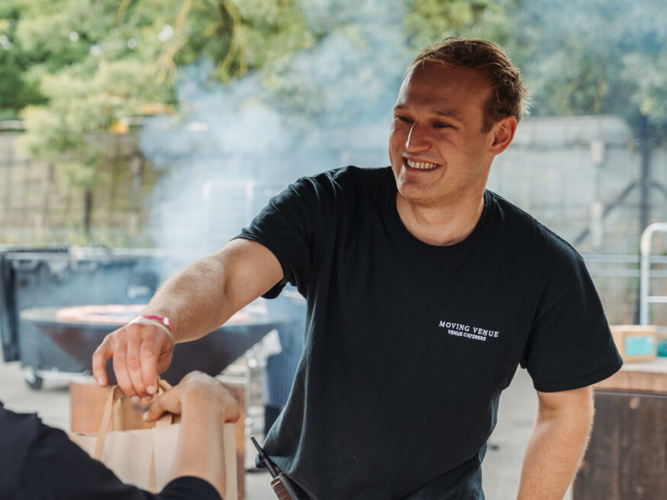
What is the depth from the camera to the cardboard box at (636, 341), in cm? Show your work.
Opposite edges: (613, 340), (657, 340)
Physical size parallel to the image plane ≈ 20.6 cm
Apparent size = 657 - 613 = 44 px
Focal length ≈ 900 px
Depth = focal length · physical size / apparent size = 900 · 20.6 / 44 = 421.4 cm
